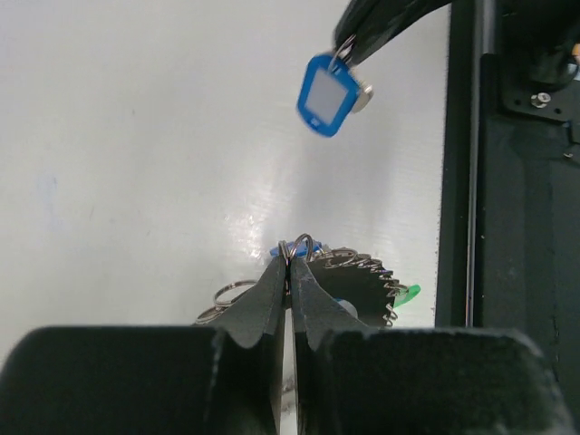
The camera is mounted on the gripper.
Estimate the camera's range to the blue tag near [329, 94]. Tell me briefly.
In camera coordinates, the blue tag near [329, 94] has a depth of 5.3in.
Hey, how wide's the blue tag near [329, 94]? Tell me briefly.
Edge to edge, the blue tag near [329, 94] spans 0.9in.
